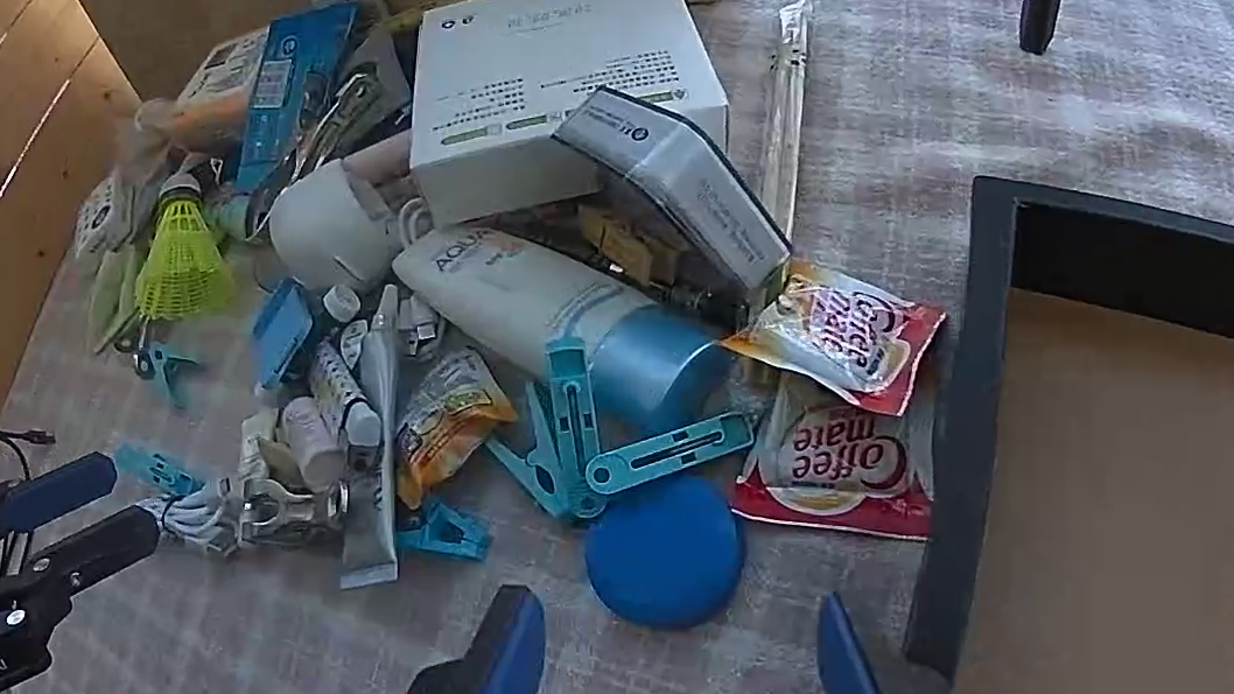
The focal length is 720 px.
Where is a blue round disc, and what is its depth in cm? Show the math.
Location: (666, 542)
Edge pixels: (591, 581), (739, 532)
Size in the image = sqrt((739 - 591)^2 + (581 - 532)^2) = 156 px
Actual size ≈ 4.8 cm
Distance from the camera = focal length * actual size / size in the image = 720 * 4.8 / 156 = 22.2 cm
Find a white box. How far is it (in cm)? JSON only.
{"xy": [504, 63], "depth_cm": 26.2}
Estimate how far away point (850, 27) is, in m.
0.292
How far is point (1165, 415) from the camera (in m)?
0.196
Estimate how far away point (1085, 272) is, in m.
0.203
